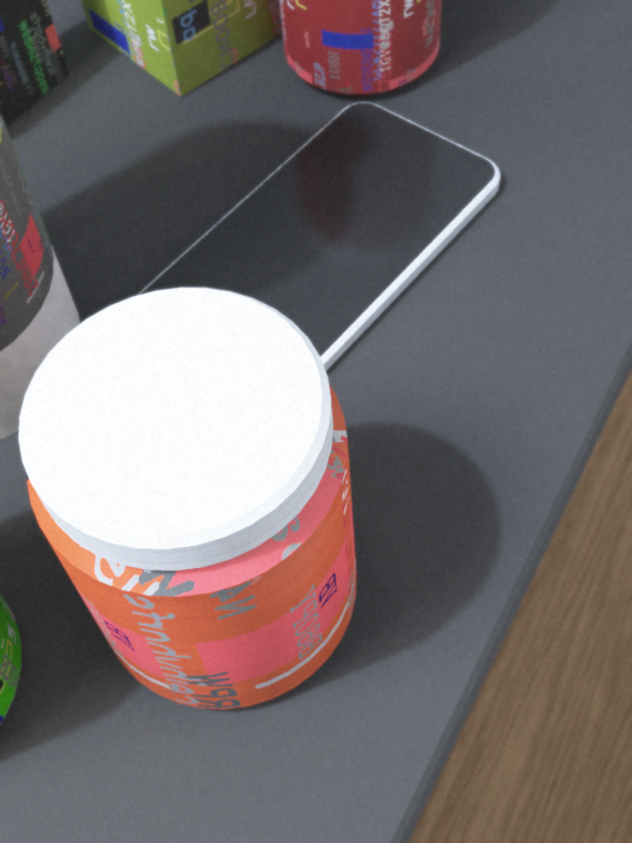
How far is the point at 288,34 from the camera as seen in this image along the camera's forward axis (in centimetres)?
45.5

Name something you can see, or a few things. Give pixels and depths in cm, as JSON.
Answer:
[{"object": "phone", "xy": [341, 225], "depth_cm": 41.3}]

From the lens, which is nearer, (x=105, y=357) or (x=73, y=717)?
(x=105, y=357)

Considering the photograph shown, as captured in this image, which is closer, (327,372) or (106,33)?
(327,372)

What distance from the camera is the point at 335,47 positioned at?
0.439 m

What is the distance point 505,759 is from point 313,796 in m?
0.868

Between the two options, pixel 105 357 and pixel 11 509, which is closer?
pixel 105 357

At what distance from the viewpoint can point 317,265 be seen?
15.84 inches

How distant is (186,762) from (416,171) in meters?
0.242

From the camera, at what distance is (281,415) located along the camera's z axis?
249 millimetres

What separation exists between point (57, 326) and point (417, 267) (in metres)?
0.133

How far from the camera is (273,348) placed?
0.851 feet

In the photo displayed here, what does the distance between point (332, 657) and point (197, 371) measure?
0.114 m

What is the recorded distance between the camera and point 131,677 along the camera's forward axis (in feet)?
1.073

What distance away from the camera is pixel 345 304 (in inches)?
15.41

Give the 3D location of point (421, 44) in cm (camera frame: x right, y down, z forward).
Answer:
(4.4, -15.7, 44.9)

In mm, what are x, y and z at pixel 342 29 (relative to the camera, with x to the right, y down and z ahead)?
(11, -157, 431)

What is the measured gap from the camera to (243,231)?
414 mm
